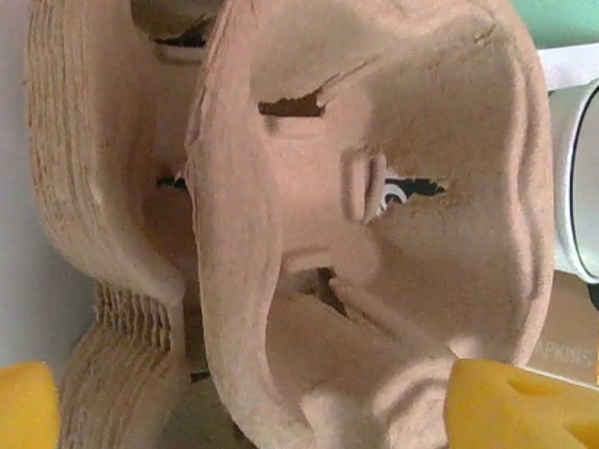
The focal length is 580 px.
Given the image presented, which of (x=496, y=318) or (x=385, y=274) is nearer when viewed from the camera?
(x=496, y=318)

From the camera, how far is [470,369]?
3.61 inches

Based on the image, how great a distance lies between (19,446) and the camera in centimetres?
8.1

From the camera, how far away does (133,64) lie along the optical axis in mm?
121

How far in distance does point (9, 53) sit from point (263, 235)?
0.417ft

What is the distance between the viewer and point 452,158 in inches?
6.48

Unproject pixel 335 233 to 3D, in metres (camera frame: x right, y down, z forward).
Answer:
(0.011, 0.003, 0.180)

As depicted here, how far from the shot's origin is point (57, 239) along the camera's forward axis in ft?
0.46

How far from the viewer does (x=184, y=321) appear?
141 millimetres

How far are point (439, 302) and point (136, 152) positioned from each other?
9.2 cm

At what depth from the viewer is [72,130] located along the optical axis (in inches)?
4.64

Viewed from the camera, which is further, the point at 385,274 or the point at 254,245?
the point at 385,274

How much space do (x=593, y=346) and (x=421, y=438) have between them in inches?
14.85

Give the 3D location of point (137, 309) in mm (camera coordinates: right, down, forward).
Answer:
(-42, 22, 146)

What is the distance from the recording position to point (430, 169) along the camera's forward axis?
170mm

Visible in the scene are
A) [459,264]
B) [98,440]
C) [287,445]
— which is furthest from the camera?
[459,264]

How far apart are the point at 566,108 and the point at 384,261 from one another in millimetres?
119

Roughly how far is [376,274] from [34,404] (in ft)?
0.37

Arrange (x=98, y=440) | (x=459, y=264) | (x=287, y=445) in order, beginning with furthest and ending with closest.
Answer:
(x=459, y=264)
(x=98, y=440)
(x=287, y=445)

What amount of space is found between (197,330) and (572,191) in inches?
6.41

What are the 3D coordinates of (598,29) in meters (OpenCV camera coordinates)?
(0.123, -0.081, 0.242)

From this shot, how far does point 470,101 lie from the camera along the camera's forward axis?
15.6cm

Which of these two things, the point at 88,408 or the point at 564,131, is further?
the point at 564,131
